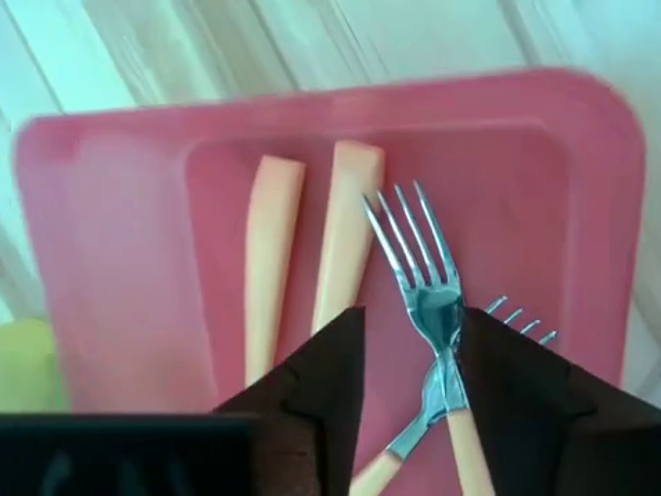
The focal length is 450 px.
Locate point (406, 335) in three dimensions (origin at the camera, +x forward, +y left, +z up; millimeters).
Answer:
(178, -31, -35)

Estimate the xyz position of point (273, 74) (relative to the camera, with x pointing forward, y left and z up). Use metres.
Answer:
(0.188, 0.023, 0.072)

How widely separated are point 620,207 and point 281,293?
0.13m

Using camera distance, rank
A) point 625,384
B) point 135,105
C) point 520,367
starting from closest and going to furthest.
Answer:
point 520,367 → point 625,384 → point 135,105

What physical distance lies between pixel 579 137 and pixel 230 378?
19.3cm

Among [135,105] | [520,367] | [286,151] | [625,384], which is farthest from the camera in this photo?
[135,105]

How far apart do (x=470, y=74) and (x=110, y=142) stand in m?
0.18

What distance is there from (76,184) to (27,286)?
0.293 ft

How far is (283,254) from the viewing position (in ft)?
0.61

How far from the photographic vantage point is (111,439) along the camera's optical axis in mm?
36

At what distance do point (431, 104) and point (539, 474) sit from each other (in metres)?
0.13

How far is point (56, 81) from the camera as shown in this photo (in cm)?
24.4

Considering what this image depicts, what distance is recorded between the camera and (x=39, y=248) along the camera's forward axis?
28.3cm

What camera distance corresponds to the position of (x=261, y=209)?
18.0 centimetres

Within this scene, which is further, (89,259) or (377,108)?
(89,259)

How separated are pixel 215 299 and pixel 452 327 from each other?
0.12 meters

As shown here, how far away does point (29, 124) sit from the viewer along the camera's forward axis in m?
0.26

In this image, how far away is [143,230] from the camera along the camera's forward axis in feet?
0.78

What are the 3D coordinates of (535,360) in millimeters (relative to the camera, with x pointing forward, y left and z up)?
(73, -35, -19)

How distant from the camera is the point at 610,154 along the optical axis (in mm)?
139

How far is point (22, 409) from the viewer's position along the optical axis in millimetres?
252

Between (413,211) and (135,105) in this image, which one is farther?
(135,105)

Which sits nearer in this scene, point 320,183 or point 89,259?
point 320,183
